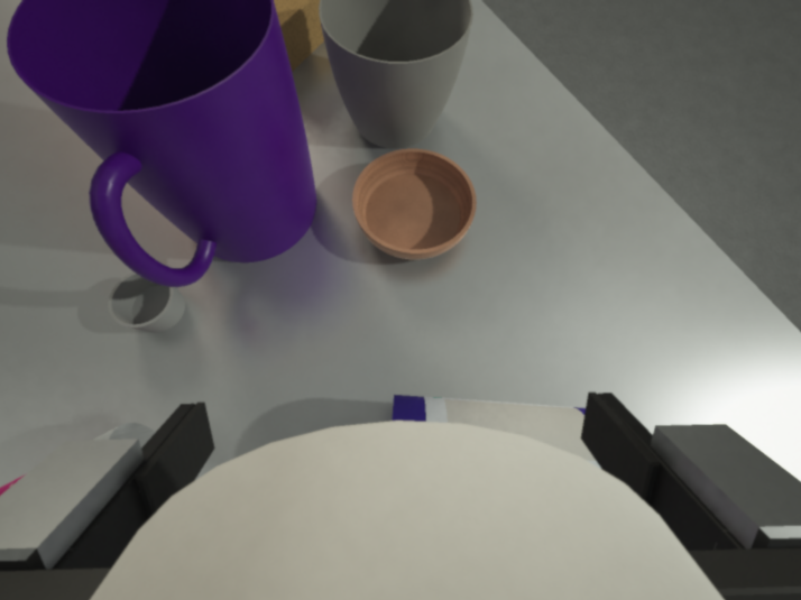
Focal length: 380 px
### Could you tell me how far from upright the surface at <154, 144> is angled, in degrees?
0°

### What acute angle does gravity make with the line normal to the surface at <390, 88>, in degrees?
86°

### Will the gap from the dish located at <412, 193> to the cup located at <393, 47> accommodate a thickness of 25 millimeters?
No

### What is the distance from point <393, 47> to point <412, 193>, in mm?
116 millimeters

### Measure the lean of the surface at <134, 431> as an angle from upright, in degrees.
0°

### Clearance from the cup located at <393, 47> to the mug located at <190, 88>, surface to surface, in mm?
35 millimeters

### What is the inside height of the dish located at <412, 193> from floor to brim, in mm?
17 millimeters

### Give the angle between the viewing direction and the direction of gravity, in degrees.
21°

